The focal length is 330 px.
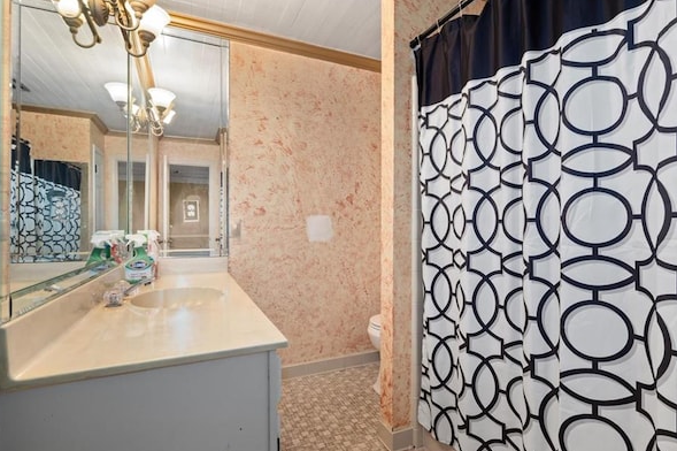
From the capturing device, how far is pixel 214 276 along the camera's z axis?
6.79ft

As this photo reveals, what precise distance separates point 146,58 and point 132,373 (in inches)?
78.2

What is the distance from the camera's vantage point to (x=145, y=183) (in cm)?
203

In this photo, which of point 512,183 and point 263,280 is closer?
point 512,183

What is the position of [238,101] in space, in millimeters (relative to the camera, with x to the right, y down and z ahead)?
(-680, -842, 2271)

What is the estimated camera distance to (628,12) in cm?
82

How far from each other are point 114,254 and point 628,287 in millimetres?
1915

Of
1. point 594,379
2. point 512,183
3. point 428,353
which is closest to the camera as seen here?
point 594,379

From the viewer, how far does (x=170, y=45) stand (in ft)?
7.00

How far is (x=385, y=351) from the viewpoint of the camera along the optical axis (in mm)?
1679

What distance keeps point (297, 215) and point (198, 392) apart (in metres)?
1.63

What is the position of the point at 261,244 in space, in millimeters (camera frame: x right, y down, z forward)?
(-541, 133, 2345)

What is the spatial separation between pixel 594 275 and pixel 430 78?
43.4 inches

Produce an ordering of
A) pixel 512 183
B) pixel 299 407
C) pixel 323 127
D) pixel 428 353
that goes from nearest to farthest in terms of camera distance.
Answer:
pixel 512 183 < pixel 428 353 < pixel 299 407 < pixel 323 127

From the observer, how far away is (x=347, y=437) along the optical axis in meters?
1.72

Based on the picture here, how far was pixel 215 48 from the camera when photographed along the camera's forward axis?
2228mm

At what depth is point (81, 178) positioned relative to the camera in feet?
4.05

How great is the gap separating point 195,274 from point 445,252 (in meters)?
1.57

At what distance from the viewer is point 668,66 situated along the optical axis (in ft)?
2.42

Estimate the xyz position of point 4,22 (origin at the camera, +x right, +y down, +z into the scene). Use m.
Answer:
(-0.79, -0.48, 0.80)

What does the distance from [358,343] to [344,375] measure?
270 mm

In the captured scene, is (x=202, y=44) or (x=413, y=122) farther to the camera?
(x=202, y=44)

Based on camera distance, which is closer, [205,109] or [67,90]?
[67,90]
